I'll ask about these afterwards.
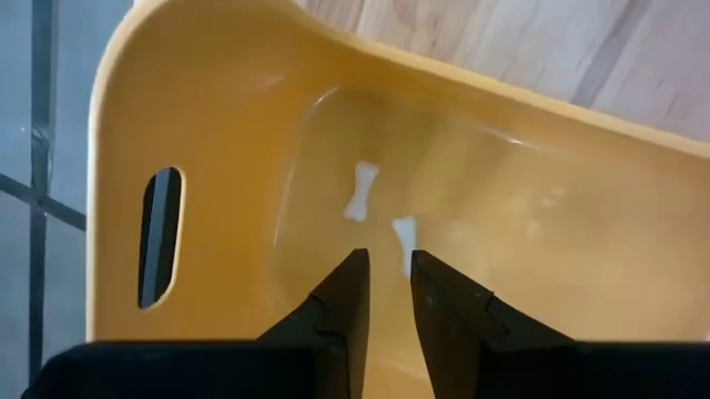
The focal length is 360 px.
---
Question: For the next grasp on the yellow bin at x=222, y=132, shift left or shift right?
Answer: left

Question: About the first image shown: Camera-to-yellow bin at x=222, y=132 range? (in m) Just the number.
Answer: 0.108

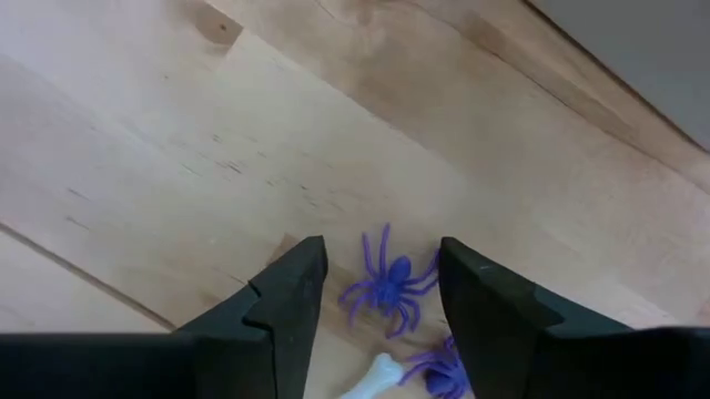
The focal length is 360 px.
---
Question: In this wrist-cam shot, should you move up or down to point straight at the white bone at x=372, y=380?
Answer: down

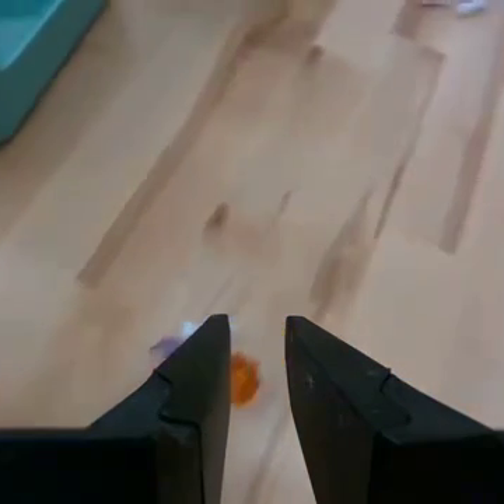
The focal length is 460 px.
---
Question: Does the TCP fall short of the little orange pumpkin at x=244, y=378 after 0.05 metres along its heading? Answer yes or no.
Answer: Yes

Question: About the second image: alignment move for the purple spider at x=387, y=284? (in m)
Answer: right 0.001 and down 0.008

